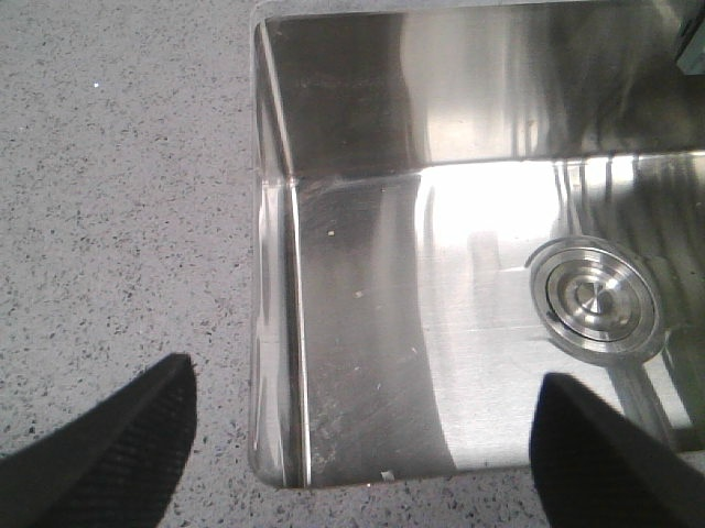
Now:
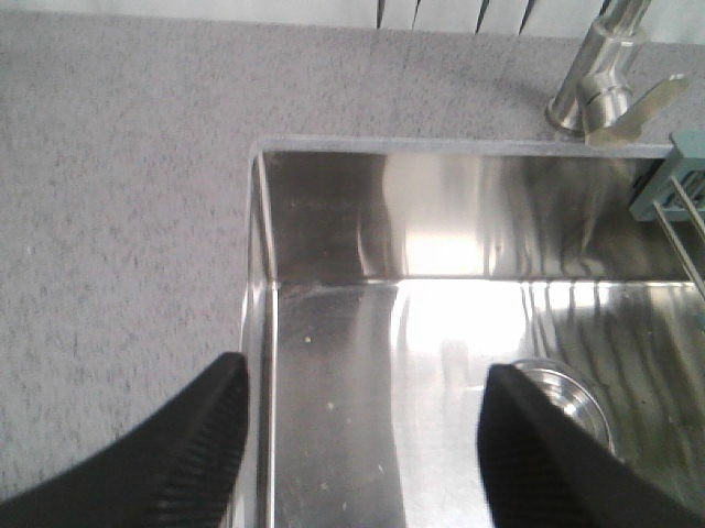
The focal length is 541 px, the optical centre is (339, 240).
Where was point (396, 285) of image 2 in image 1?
[419, 173]
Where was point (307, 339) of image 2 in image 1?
[331, 232]
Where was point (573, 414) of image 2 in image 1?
[615, 287]
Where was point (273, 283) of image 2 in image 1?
[291, 179]
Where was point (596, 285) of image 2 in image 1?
[635, 158]
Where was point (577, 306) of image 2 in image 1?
[615, 182]
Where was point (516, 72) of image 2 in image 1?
out of view
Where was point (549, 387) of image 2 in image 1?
[588, 264]
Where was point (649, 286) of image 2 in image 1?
[693, 156]
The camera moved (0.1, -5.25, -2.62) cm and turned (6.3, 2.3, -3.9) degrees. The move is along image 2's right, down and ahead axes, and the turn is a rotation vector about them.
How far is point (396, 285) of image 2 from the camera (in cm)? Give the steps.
Same point in image 1: (419, 173)
Lens distortion: small
Corrected for the turn = (419, 173) rotated by (-6.3, -2.3, 3.9) degrees = (399, 238)
Parallax in y = 238 − 285 = -47 px
Pixels from centre = 238 − 240 = -2 px
Depth = (focal length × move down − pixels from centre × move ahead) / parallax = (541 × (-5.25) − (-2) × (-2.62)) / (-47) = (-2840.25 − 5.24) / (-47) = -2845.49 / (-47) = 60.5 cm
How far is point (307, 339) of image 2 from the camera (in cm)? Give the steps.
Same point in image 1: (331, 232)
Lens distortion: small
Corrected for the turn = (331, 232) rotated by (-6.3, -2.3, 3.9) degrees = (308, 290)
Parallax in y = 290 − 339 = -49 px
Pixels from centre = 290 − 240 = 50 px
Depth = (focal length × move down − pixels from centre × move ahead) / parallax = (541 × (-5.25) − 50 × (-2.62)) / (-49) = (-2840.25 − (-131)) / (-49) = -2709.25 / (-49) = 55.3 cm
